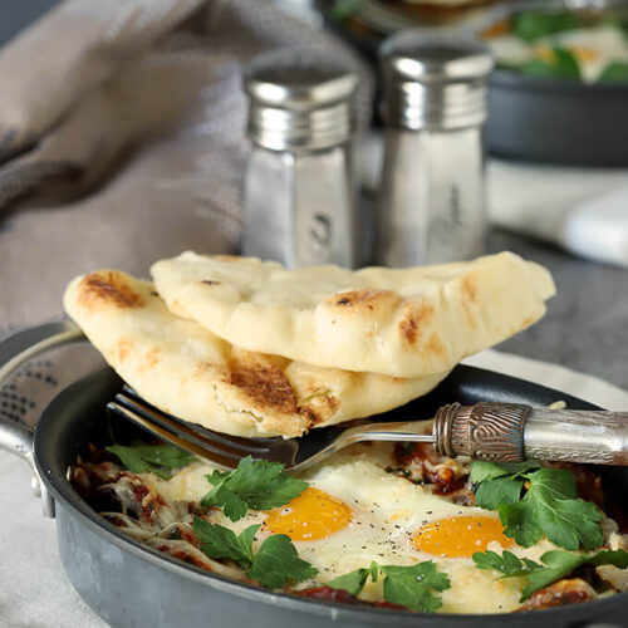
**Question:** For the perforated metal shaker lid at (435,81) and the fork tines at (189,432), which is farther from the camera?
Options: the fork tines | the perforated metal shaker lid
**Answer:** the perforated metal shaker lid

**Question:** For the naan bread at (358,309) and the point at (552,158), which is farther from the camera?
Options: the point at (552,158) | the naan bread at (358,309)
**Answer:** the point at (552,158)

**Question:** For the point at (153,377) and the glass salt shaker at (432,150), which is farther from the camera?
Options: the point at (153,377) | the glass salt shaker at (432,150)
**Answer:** the glass salt shaker at (432,150)

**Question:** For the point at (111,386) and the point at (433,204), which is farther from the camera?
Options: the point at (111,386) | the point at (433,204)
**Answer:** the point at (433,204)

